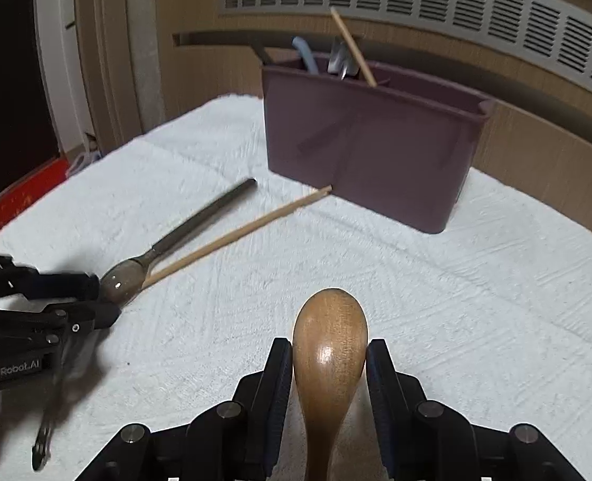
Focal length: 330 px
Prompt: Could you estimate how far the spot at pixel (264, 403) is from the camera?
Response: About 8.2 centimetres.

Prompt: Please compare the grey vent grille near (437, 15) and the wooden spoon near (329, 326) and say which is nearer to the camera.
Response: The wooden spoon.

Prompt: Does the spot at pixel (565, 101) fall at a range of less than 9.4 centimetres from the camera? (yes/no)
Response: No.

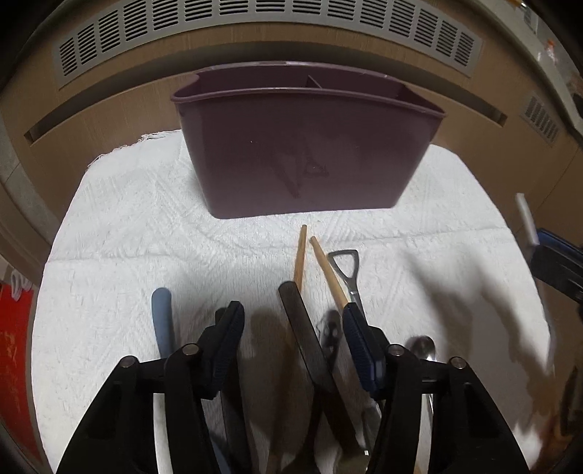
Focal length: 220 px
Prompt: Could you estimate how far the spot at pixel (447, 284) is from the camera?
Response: About 15.6 centimetres.

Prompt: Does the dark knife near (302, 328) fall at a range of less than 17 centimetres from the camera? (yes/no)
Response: Yes.

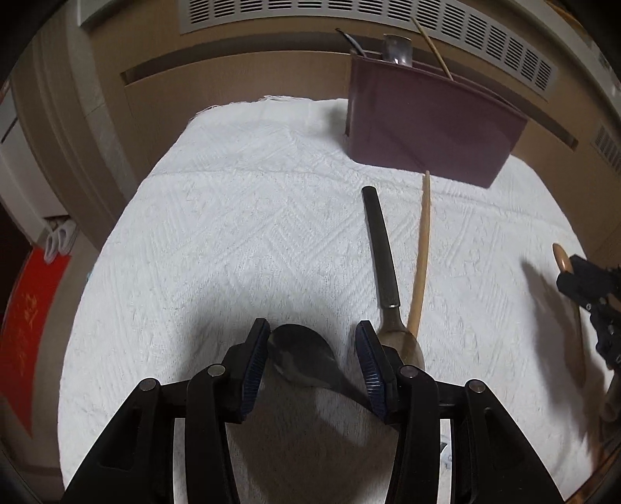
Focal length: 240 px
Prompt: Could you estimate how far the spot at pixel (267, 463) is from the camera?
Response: About 8.5 centimetres.

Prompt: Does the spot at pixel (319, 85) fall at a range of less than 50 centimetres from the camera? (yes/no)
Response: Yes.

